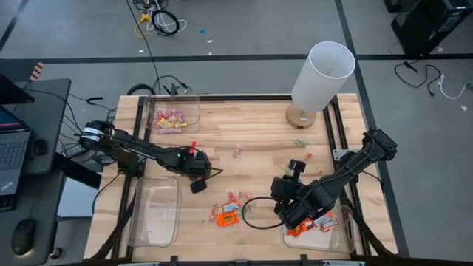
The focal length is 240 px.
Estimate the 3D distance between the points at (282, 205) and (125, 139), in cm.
51.8
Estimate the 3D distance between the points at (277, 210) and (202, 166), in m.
0.284
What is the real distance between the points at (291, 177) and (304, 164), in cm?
5.9
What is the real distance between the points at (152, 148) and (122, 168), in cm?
24.9
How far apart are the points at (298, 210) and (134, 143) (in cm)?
50.6
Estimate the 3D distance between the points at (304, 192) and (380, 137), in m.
0.266
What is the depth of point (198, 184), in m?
0.916
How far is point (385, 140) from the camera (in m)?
0.664
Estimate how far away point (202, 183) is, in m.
0.916
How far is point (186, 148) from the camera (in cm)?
96.3
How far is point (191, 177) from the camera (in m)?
0.942
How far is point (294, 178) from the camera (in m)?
0.754
